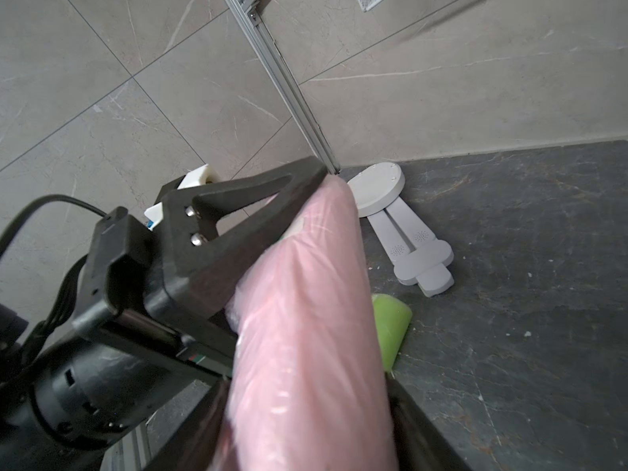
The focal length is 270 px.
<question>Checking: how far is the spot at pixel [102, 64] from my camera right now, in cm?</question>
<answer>From the viewpoint of this photo, the spot at pixel [102, 64] is 47.0 cm away.</answer>
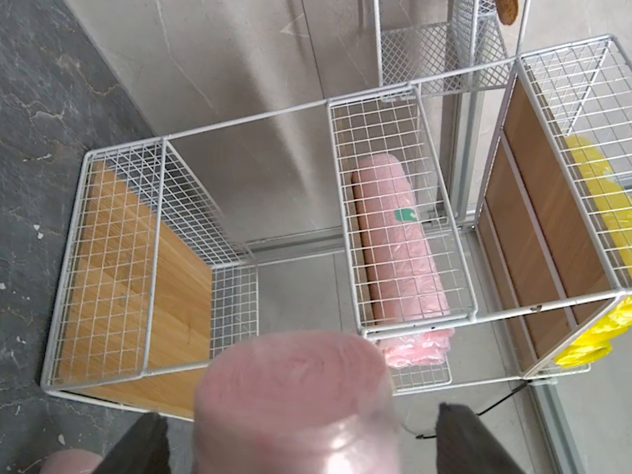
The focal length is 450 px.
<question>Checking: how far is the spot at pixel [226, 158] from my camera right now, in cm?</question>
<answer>From the viewpoint of this photo, the spot at pixel [226, 158] is 67.6 cm away.</answer>
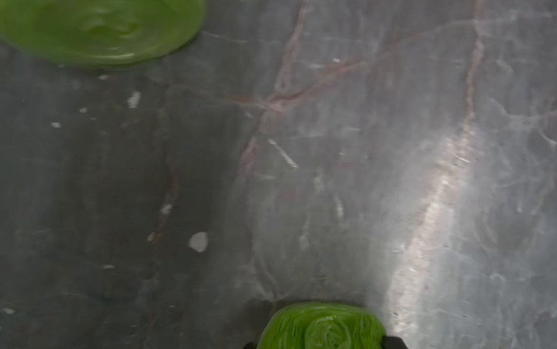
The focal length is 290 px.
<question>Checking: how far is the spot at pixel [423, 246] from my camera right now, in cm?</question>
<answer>From the viewpoint of this photo, the spot at pixel [423, 246] is 10.3 cm away.</answer>
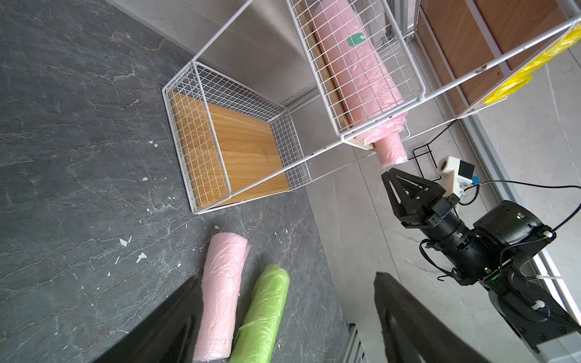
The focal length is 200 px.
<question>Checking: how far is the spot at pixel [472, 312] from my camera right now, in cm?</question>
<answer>From the viewpoint of this photo, the spot at pixel [472, 312] is 50.7 cm away.</answer>
